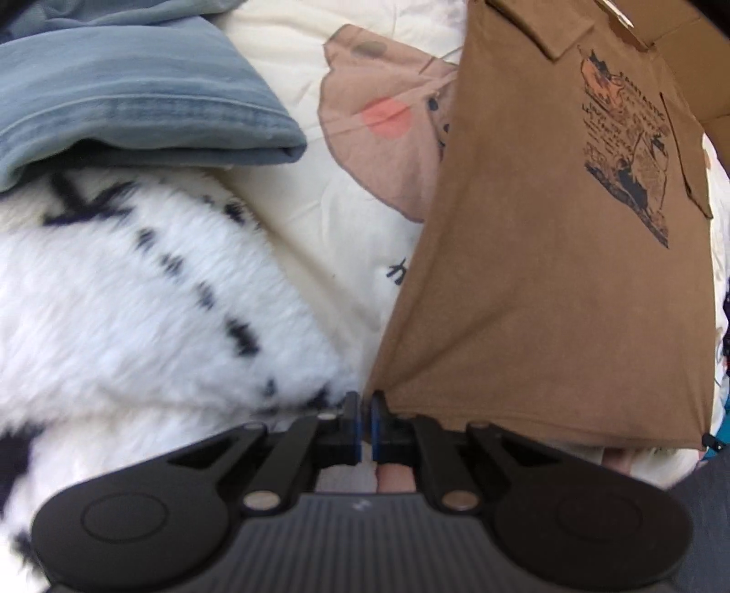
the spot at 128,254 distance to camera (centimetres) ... 10
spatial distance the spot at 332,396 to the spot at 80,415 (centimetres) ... 11
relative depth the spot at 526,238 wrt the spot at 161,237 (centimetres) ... 11
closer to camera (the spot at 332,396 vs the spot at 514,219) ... spot at 332,396
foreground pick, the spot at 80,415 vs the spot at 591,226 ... spot at 80,415
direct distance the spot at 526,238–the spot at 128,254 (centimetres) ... 23
